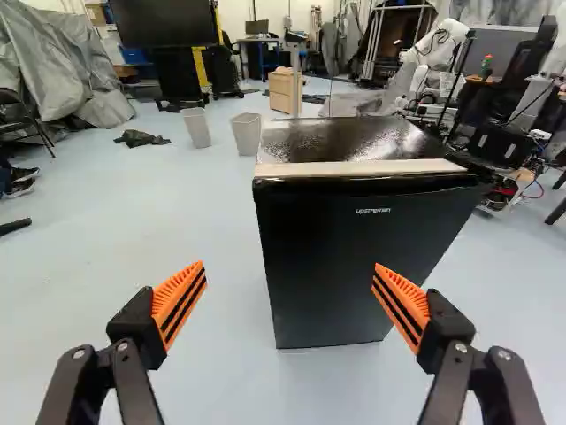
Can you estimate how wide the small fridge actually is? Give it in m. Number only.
0.46
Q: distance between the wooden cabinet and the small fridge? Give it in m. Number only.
3.38
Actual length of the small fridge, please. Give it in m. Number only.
0.84
